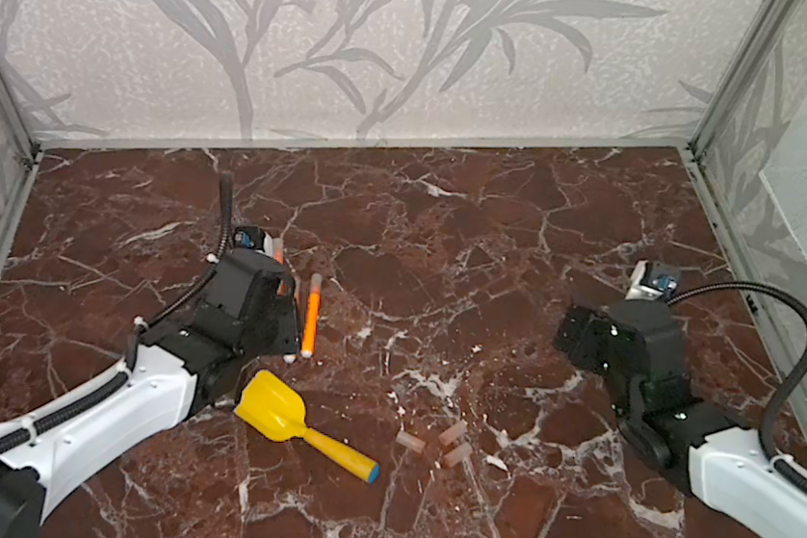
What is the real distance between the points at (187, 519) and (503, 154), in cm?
76.5
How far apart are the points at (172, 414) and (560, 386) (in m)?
0.572
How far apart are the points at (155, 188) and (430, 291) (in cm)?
48.6
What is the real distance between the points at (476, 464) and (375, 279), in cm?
30.2
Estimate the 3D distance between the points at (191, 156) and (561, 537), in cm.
80.5
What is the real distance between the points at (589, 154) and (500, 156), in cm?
15.9
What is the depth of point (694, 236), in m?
1.125
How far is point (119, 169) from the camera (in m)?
1.204
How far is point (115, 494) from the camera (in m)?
0.864
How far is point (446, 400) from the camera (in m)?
0.938
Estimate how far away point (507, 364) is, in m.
0.974
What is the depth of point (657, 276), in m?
0.766
